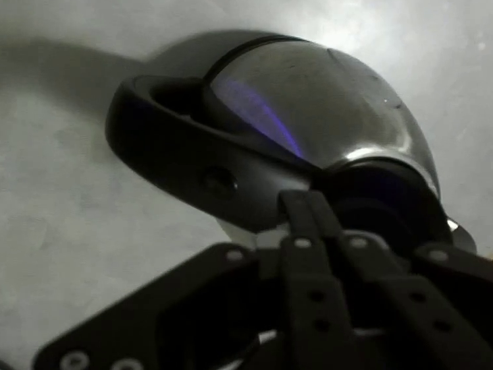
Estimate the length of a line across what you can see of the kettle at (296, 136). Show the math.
Physical size ≈ 16.7 cm
Edges: (107, 114), (430, 153)
Size in the image = √((430 - 107)² + (153 - 114)²) = 325 px
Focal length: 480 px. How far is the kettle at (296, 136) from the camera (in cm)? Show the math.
Depth = focal length × physical size / size in the image = 480 × 16.7 / 325 = 24.7 cm
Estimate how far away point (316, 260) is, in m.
0.119
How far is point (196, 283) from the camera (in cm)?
10.8
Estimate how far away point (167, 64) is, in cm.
42.3
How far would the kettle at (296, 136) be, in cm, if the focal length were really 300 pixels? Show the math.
Depth = focal length × physical size / size in the image = 300 × 16.7 / 325 = 15.4 cm
